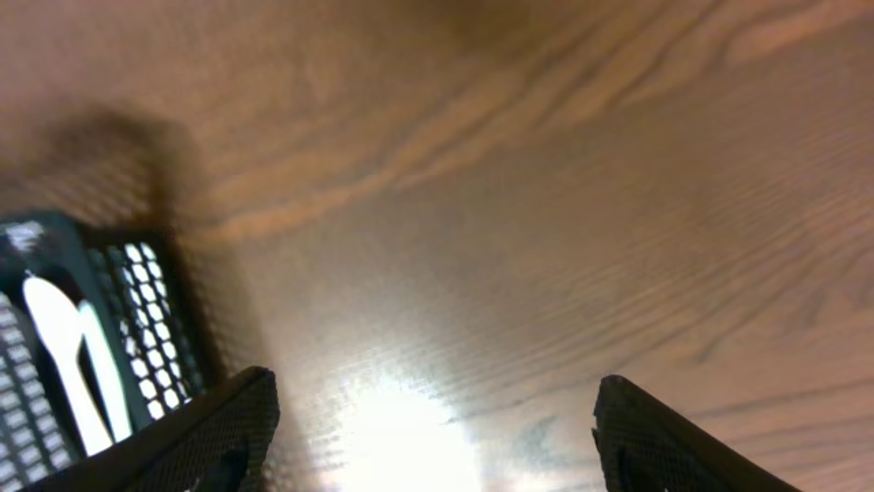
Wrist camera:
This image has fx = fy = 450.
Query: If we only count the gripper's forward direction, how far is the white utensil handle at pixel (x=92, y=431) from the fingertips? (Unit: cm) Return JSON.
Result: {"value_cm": 14.3}
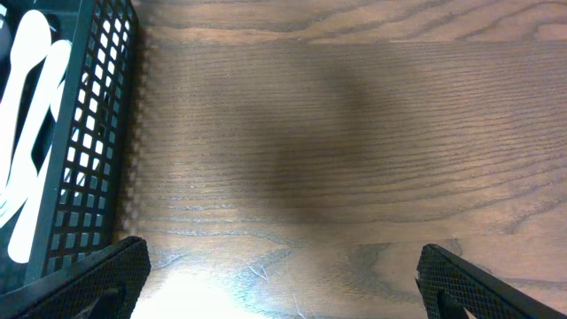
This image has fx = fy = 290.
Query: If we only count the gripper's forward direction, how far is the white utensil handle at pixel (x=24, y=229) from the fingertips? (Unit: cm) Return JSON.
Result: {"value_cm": 9.4}
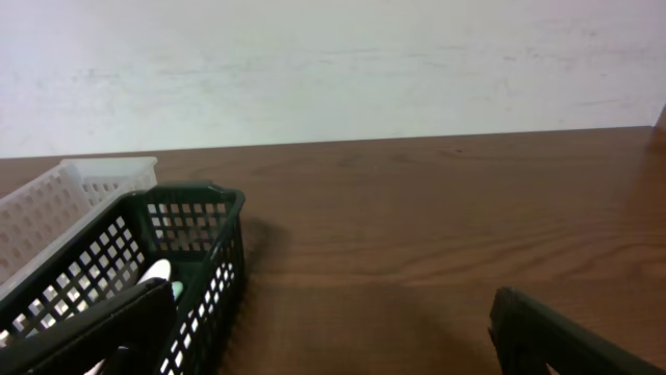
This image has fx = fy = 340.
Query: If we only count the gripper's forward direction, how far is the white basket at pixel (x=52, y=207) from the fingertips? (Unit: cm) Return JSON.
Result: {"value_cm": 25.0}
